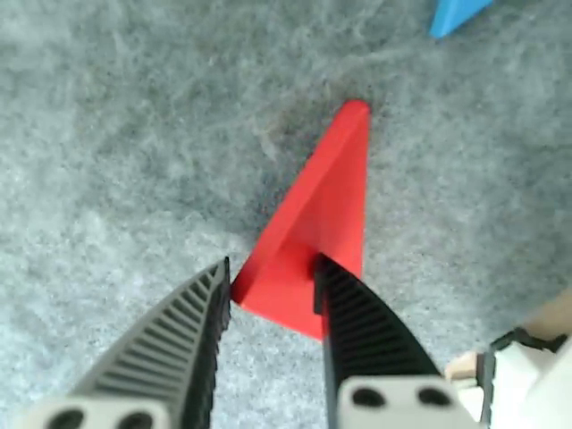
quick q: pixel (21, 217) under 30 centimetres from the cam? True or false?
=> True
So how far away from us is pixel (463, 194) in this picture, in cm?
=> It's 12.9 centimetres away.
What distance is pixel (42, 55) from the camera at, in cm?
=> Looks like 10.1 centimetres.
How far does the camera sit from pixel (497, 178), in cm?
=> It's about 12.8 centimetres away.
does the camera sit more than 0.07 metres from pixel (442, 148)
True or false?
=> True
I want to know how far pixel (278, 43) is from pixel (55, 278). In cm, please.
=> About 9.8 centimetres.
